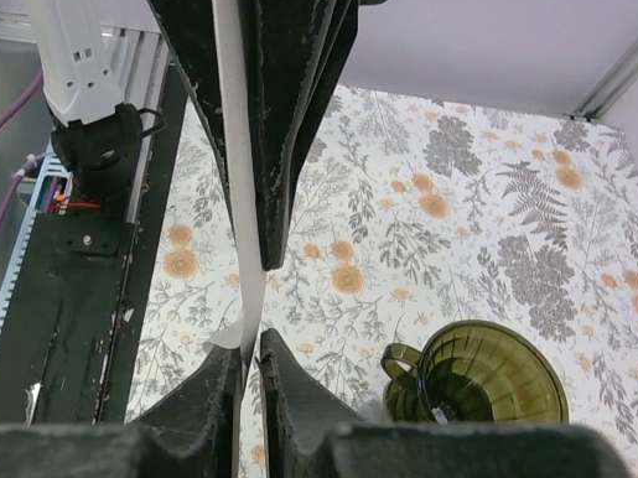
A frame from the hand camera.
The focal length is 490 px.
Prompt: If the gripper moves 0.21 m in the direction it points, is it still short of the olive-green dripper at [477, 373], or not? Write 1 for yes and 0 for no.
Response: 0

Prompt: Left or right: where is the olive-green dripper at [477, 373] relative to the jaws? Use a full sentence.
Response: To reach the olive-green dripper at [477, 373], the hand has to go right.

